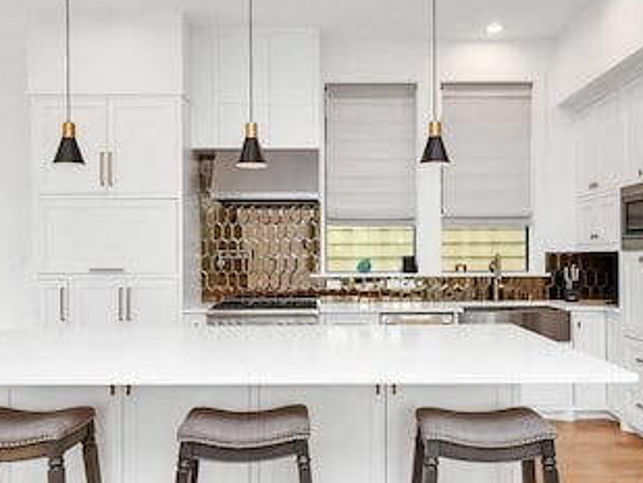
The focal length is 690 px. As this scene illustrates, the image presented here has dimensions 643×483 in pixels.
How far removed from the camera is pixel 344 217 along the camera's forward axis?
18.6 feet

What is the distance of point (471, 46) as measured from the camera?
5602 millimetres

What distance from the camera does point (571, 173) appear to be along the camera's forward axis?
18.3ft

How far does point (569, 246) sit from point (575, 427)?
146 centimetres

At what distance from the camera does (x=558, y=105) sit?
5.49 m

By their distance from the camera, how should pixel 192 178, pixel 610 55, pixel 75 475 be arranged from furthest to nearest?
1. pixel 192 178
2. pixel 610 55
3. pixel 75 475

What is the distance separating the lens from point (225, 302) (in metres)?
5.34

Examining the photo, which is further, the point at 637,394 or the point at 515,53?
the point at 515,53

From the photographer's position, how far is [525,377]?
209 cm

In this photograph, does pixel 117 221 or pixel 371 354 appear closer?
pixel 371 354

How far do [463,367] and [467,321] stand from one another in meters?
2.92

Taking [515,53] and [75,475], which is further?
[515,53]

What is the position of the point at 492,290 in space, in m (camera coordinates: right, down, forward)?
(1.39, 0.40, 5.60)

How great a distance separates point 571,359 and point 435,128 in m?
1.34

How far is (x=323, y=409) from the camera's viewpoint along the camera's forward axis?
276 centimetres

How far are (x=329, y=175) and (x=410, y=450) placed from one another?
3230 mm

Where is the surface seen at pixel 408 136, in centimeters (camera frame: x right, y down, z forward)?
(72, -87, 567)

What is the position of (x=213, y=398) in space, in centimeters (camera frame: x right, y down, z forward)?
(-43, 63, 276)

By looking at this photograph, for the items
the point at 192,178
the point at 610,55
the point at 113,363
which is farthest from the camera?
the point at 192,178

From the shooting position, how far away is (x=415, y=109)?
222 inches

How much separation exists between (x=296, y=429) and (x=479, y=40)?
4233 millimetres

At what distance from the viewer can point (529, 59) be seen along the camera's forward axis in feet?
18.4

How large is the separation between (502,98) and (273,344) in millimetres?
3724
